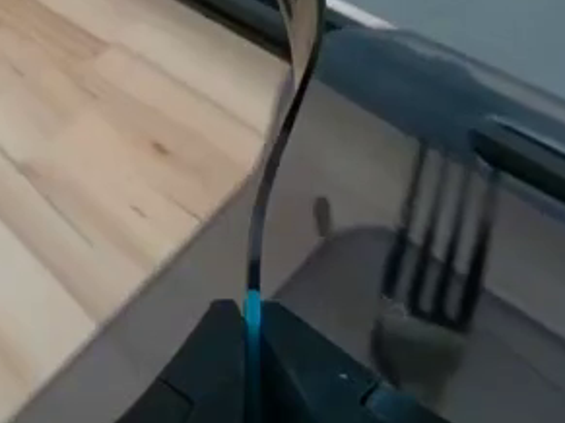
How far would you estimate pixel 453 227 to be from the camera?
0.220m

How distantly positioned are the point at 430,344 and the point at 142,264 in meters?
0.102

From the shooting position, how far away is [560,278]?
0.206 metres

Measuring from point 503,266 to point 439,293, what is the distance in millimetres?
22

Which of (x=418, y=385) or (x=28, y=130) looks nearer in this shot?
(x=418, y=385)

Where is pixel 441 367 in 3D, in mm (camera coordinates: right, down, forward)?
(47, 47, 196)

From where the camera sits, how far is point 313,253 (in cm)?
22.1

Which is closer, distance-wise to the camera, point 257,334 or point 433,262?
point 257,334

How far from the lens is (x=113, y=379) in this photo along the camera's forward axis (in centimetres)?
20.6

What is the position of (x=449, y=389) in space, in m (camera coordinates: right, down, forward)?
(0.048, 0.052, 0.193)

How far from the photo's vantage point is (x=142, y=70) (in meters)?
0.278

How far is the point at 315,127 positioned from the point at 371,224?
46mm

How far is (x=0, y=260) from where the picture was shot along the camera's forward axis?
0.236 m

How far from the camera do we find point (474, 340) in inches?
7.84

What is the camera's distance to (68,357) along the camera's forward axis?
21.2cm

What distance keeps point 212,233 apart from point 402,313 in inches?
2.85
